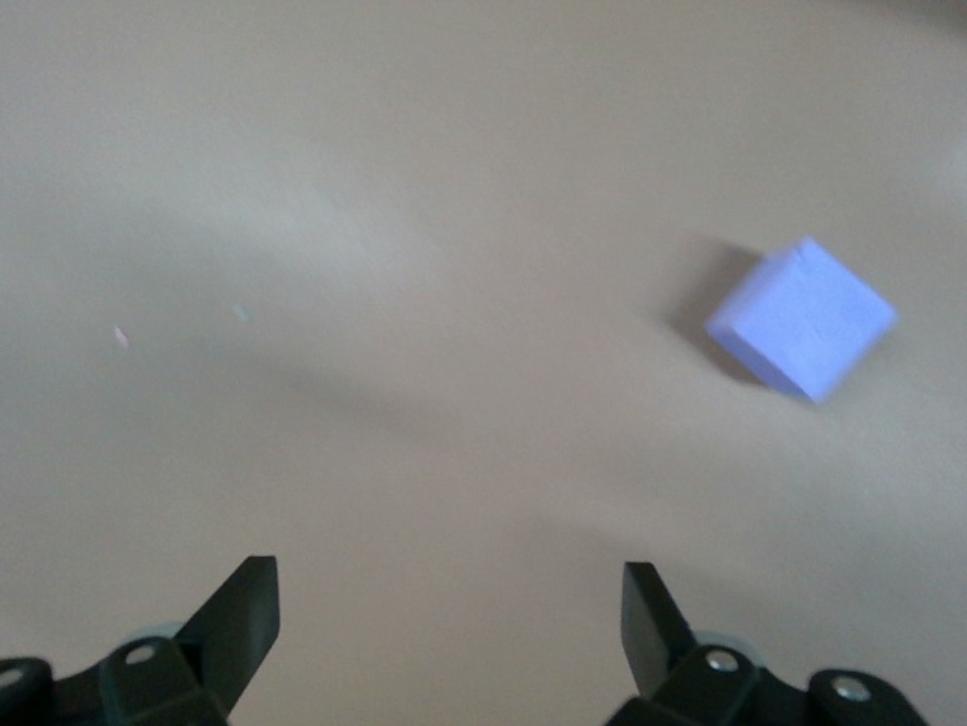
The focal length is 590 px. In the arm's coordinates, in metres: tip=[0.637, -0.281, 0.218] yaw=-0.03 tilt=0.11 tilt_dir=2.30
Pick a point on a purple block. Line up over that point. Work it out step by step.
Purple block: at (801, 321)
Spot straight below the gripper: (500, 462)
Error right in the image ≈ 0.166 m
Error up in the image ≈ 0.083 m
Image right, in the arm's axes = (cos(yaw), sin(yaw)) = (cos(-0.03), sin(-0.03)) = (1.000, -0.030)
Image up, in the arm's axes = (-sin(yaw), cos(yaw)) = (0.030, 1.000)
Move = error right × image right + error up × image up = 0.166 × (1.000, -0.030) + 0.083 × (0.030, 1.000) = (0.168, 0.078) m
New position = tip + move = (0.637, -0.281) + (0.168, 0.078) = (0.805, -0.203) m
Length of the move = √(0.168² + 0.078²) = 0.185 m
Lined up already (within 0.02 m)? 0.185 ≥ 0.02, so no
